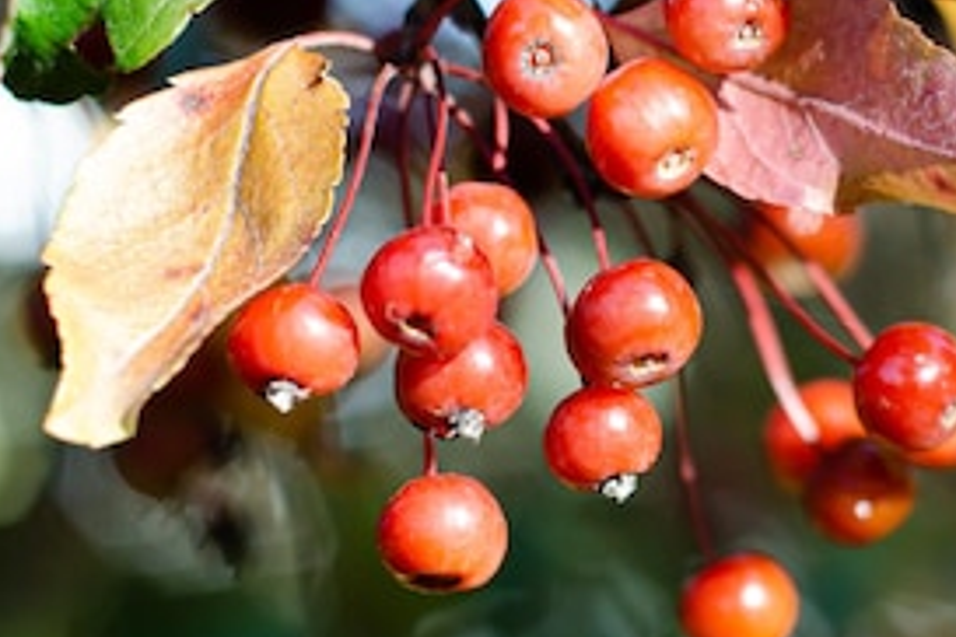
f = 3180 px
**Question:** Camera distance of the red-tinged leaf at 863,113? [centimetres]
**Answer:** about 22.2 cm

